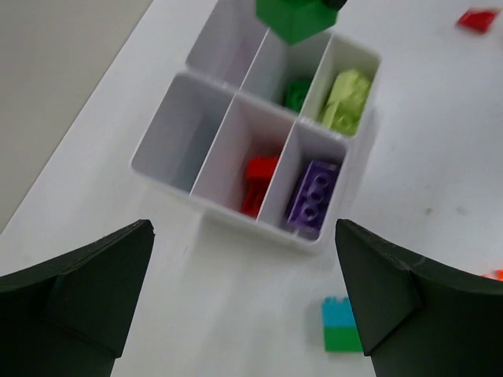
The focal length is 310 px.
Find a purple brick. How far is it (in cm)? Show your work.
Location: (311, 200)
Opposite edges: (302, 228), (323, 162)
Size in the image = √((323 − 302)² + (228 − 162)²) = 69 px
Actual size ≈ 6.5 cm
Depth = focal length × actual size / size in the image = 310 × 6.5 / 69 = 29.2 cm
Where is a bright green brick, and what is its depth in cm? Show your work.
Location: (295, 20)
Opposite edges: (264, 22), (335, 22)
Size in the image = 335 − 264 = 71 px
Actual size ≈ 3.7 cm
Depth = focal length × actual size / size in the image = 310 × 3.7 / 71 = 16.2 cm
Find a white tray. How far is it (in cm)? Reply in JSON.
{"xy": [217, 110], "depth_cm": 28.6}
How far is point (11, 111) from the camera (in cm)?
38.2
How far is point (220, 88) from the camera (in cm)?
25.4
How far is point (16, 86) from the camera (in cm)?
37.9
